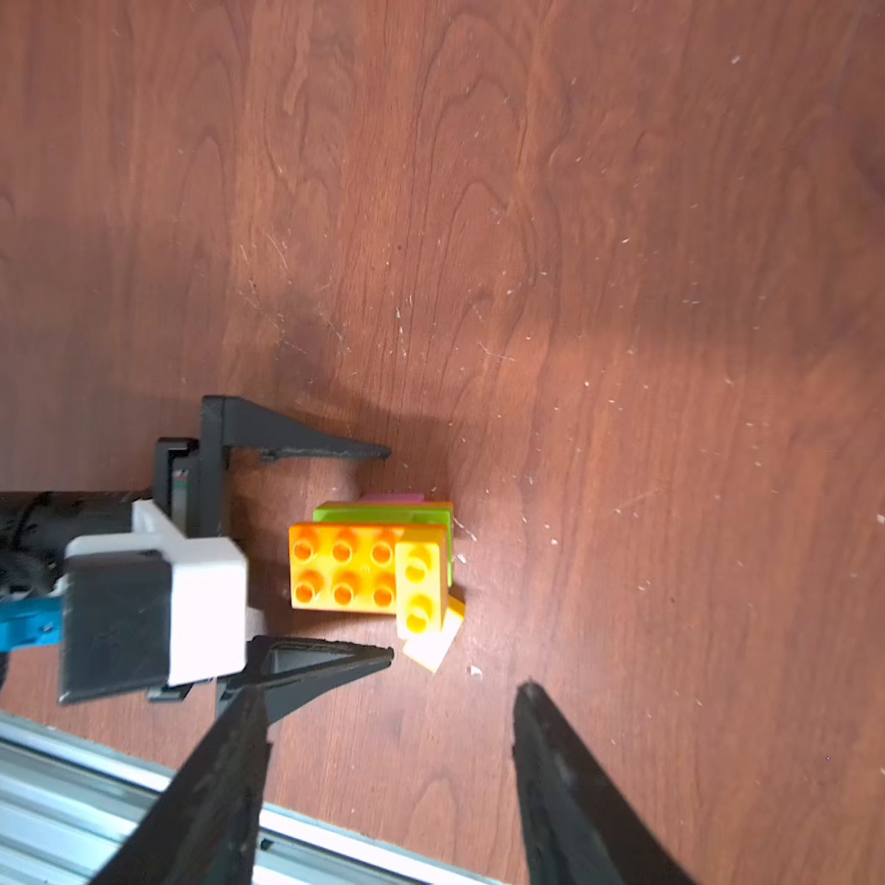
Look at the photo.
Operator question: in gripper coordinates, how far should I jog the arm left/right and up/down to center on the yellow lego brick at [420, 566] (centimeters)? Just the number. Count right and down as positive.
0.9, 4.7
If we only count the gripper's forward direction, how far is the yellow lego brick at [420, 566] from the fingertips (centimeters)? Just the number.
9.5
